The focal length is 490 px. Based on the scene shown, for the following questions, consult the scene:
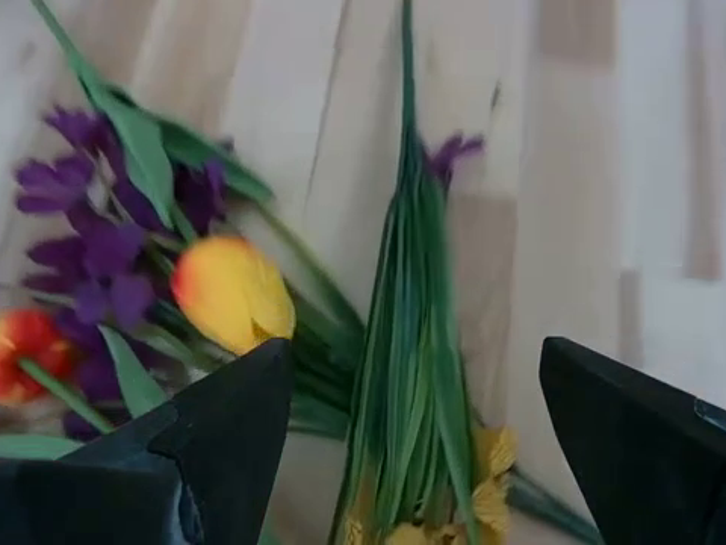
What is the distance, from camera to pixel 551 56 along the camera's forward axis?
23.1cm

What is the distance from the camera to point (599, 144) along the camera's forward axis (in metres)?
0.218

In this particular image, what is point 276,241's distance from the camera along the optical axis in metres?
0.203

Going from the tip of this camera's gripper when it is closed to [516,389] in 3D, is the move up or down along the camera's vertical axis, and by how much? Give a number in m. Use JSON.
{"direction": "down", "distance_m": 0.025}

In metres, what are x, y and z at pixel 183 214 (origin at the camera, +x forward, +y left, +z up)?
(0.176, 0.064, 0.021)

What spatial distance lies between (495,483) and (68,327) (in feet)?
0.496

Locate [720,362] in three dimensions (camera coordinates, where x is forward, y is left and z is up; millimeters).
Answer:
(191, -143, -36)

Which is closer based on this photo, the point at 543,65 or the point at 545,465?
the point at 545,465

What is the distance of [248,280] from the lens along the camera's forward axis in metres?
0.153

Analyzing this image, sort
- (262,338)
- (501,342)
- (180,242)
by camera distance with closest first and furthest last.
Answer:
(262,338) < (180,242) < (501,342)

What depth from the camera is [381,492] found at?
150 mm

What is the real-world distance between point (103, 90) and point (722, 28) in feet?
0.942

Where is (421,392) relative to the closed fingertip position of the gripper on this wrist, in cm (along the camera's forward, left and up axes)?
(4.7, -0.6, -1.8)

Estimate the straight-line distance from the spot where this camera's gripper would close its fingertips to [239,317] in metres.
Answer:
0.063

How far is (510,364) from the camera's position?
0.191 m

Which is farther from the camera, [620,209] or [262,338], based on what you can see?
[620,209]

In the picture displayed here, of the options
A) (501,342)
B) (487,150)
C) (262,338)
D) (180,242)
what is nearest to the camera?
(262,338)

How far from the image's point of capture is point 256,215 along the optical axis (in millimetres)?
206

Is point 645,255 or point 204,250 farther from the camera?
point 645,255

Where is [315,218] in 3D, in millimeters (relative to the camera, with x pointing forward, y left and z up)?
(206, 20, 22)

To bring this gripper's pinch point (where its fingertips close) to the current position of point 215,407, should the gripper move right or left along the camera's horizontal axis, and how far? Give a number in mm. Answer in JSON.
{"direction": "left", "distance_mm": 34}

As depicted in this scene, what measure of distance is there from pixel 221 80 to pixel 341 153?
0.066m

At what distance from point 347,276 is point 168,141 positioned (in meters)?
0.086

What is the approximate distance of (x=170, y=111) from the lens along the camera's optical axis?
0.219m

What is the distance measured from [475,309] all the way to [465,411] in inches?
1.97

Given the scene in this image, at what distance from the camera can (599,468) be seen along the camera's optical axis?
0.082 metres

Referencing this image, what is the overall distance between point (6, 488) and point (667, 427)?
0.244 feet
